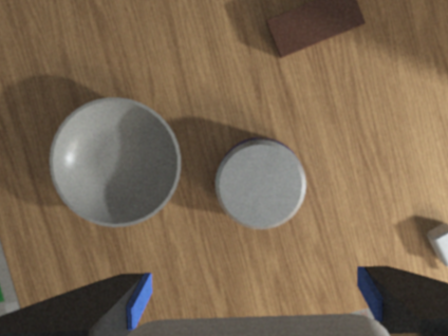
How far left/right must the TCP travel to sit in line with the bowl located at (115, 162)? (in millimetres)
left 135 mm
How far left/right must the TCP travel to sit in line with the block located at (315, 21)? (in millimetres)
right 60 mm
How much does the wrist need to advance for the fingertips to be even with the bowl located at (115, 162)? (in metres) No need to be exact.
0.31 m
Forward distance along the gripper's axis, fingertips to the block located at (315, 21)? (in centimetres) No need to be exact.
29 cm
